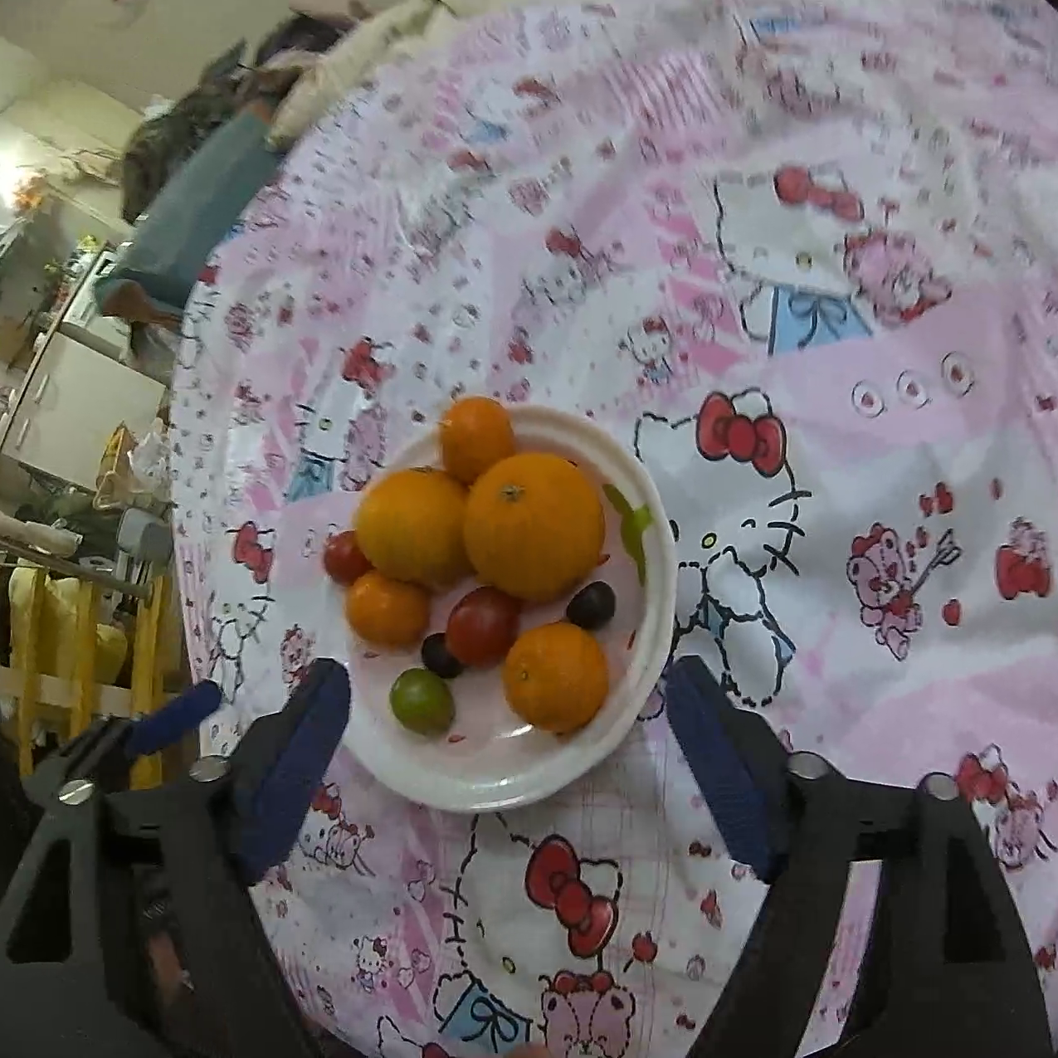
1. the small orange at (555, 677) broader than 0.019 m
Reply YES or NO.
YES
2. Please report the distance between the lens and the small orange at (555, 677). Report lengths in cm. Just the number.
18.8
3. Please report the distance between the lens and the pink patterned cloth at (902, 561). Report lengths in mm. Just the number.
149
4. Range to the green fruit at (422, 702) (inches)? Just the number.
9.1
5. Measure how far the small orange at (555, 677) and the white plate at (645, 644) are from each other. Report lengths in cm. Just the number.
3.6
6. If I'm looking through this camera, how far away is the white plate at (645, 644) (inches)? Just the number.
7.4
